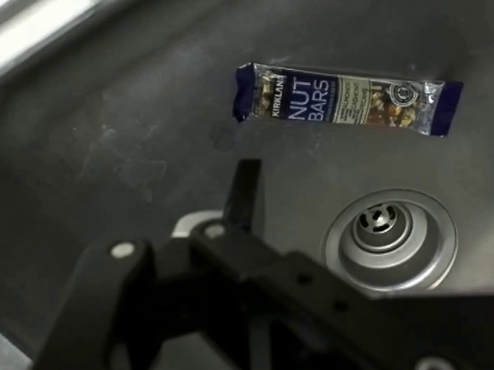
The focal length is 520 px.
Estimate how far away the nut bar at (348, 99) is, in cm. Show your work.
Real span ≈ 16.0 cm
Edges: (238, 91), (456, 107)
Span in the image = √((456 - 238)² + (107 - 91)²) = 219 px
Distance from the camera = focal length · real span / span in the image = 520 · 16.0 / 219 = 38.0 cm
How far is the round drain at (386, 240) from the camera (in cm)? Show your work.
Real span ≈ 11.3 cm
Edges: (325, 240), (456, 240)
Span in the image = 456 - 325 = 131 px
Distance from the camera = focal length · real span / span in the image = 520 · 11.3 / 131 = 44.9 cm
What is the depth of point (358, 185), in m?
0.413
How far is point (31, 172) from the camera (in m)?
0.356
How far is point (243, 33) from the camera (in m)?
0.356
